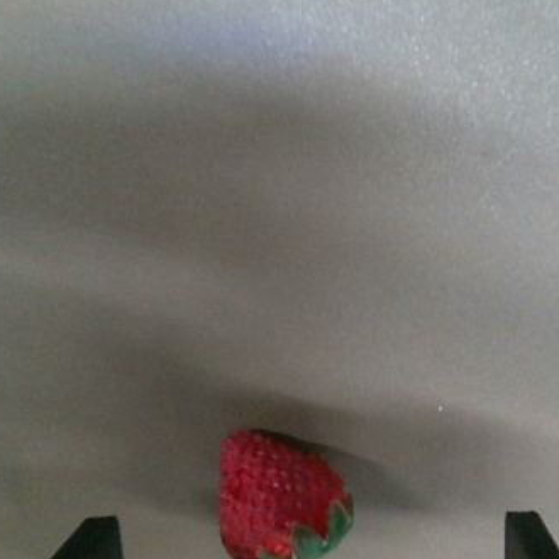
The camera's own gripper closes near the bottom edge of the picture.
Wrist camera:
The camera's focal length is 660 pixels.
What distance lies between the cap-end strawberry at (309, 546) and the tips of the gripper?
around 0.5 cm
